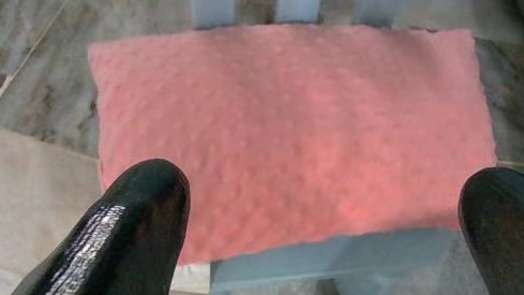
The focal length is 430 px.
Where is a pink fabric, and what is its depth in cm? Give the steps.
Pixel: (309, 133)
Endpoints: (100, 157), (487, 113)
Size in the image = √((487 - 100)² + (157 - 113)²) = 389 px
True size ≈ 37.9 cm
Distance = focal length · true size / size in the image = 430 · 37.9 / 389 = 41.9 cm
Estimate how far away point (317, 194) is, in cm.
38.3
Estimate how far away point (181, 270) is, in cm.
38.5
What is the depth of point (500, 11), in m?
0.991
